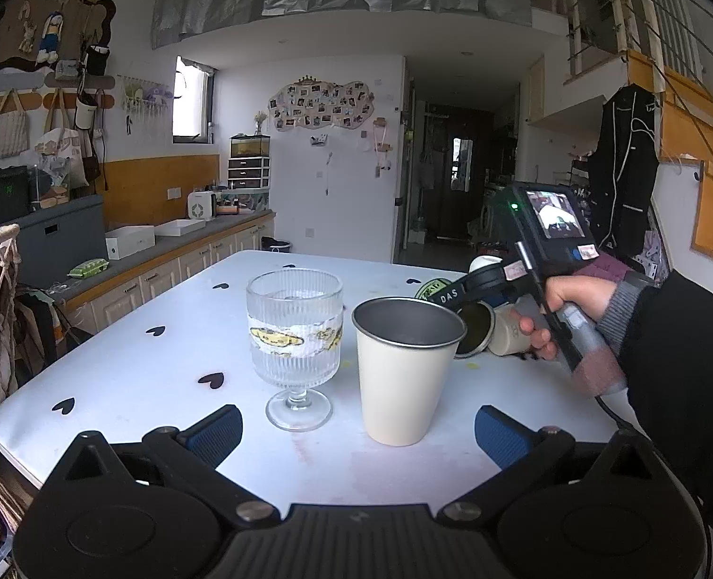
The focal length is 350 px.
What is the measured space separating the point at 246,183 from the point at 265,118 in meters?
0.60

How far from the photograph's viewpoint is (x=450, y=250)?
4.14m

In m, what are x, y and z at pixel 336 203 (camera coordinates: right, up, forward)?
(-0.166, 0.721, 2.877)

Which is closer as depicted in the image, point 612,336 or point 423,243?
point 612,336

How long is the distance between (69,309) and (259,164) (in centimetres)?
206.6

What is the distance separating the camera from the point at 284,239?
305.2cm

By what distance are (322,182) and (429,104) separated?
7.724 feet

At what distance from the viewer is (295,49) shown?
2282mm

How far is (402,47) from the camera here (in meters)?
2.18

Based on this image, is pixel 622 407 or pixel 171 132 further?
pixel 171 132

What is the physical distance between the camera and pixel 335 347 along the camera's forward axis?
0.25m

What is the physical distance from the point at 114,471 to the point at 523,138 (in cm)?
300.2

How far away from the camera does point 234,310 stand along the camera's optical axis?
1.590ft

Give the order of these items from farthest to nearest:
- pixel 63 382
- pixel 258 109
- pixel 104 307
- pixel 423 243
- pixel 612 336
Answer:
pixel 423 243 → pixel 258 109 → pixel 104 307 → pixel 63 382 → pixel 612 336

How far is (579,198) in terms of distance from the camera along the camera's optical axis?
1609mm

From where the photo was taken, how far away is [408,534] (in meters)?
0.05

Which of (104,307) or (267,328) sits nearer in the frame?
(267,328)

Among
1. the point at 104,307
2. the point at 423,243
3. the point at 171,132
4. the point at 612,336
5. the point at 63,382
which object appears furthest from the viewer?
the point at 423,243

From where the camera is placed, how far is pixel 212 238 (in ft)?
6.89

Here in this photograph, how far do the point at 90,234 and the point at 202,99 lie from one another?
1.93 metres

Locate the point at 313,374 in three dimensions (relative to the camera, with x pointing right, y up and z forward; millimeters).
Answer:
(-31, -60, 244)

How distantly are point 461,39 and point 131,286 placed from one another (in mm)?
2448

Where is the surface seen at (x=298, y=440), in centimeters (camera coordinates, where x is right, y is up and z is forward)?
(-4.7, -11.8, 25.7)
